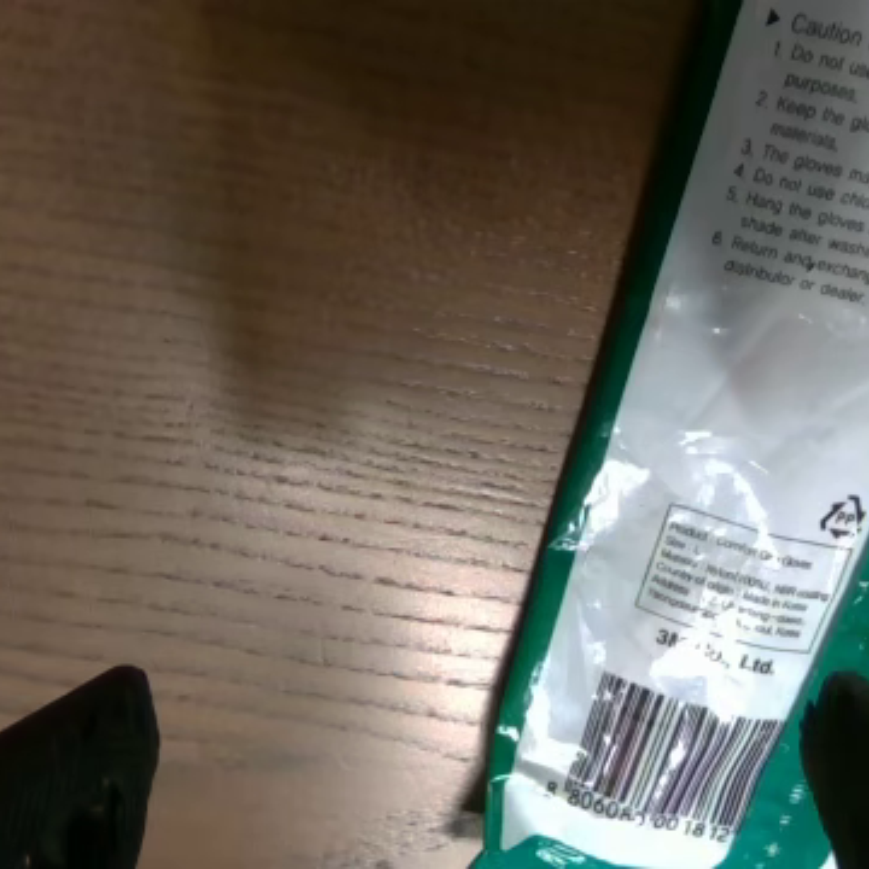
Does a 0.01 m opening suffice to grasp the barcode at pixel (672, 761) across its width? No
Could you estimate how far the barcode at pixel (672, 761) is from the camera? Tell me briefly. The camera sees the barcode at pixel (672, 761) at a depth of 6.0 in.
